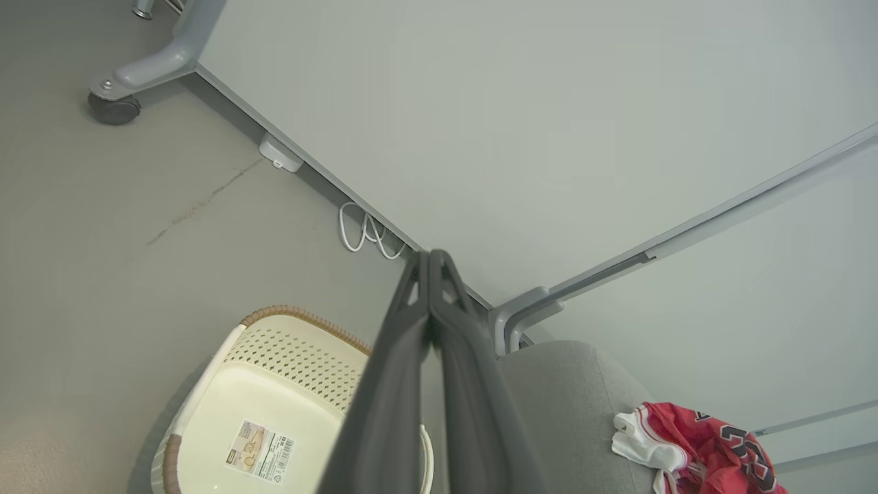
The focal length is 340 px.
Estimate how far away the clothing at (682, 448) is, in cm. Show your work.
Real size ≈ 20.5 cm
Edges: (612, 448), (761, 448)
Apparent size = 761 − 612 = 149 px
Depth = focal length × real size / apparent size = 340 × 20.5 / 149 = 46.8 cm
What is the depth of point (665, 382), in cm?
113.1
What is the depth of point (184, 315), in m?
0.465
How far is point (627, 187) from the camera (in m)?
0.714
